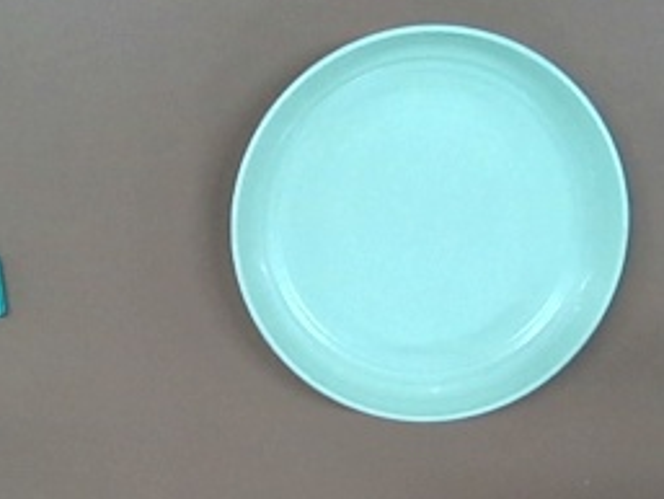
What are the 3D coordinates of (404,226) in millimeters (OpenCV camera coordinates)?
(38, -11, 528)

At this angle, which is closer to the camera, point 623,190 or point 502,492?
point 623,190

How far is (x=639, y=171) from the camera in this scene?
1.720ft

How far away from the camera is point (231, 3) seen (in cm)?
51.4

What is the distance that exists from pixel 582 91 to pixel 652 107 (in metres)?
0.037

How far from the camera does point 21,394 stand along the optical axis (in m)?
0.552

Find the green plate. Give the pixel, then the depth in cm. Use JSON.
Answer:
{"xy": [430, 223], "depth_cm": 52.7}

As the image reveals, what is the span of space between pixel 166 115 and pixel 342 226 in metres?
0.106

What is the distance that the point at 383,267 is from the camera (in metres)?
0.531

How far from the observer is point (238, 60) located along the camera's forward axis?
20.43 inches

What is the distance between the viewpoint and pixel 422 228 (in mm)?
528

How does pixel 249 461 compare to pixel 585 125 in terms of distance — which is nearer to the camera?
pixel 585 125

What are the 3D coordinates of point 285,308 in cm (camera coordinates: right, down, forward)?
(-2.4, 3.2, 52.6)

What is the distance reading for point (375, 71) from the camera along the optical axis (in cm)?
50.7

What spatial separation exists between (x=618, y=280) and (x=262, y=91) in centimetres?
21.1

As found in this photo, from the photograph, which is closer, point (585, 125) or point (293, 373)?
point (585, 125)

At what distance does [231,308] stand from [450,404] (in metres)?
0.129

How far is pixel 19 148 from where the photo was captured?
528 millimetres
